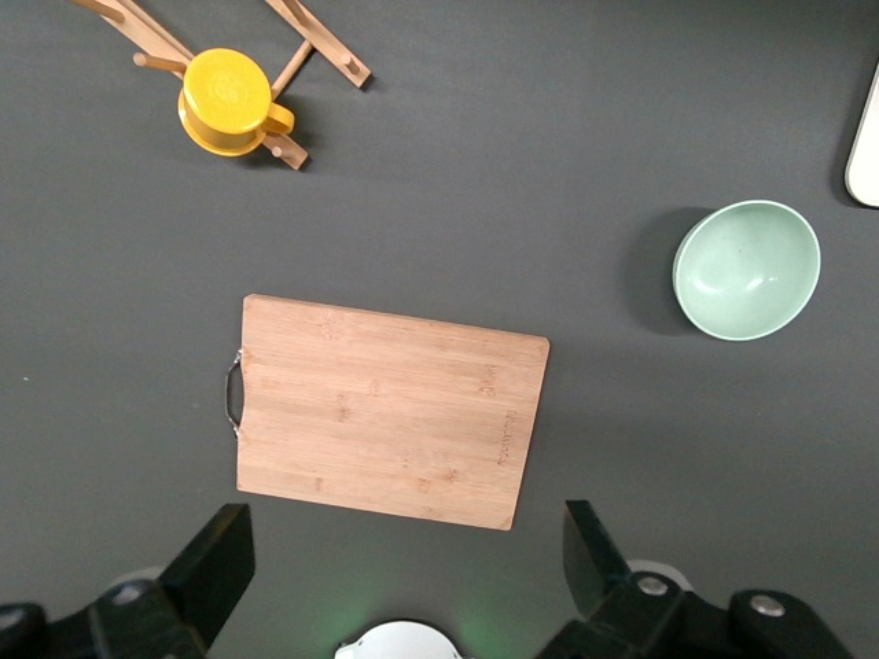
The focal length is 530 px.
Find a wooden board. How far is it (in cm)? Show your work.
Pixel: (382, 412)
Edge pixels: (245, 392), (530, 435)
Apparent size = sqrt((530 - 245)^2 + (435 - 392)^2) = 288 px
Real size ≈ 32.3 cm
Depth = focal length * real size / apparent size = 530 * 32.3 / 288 = 59.4 cm
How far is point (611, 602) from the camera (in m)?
0.103
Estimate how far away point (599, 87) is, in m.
0.512
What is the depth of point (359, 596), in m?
0.677
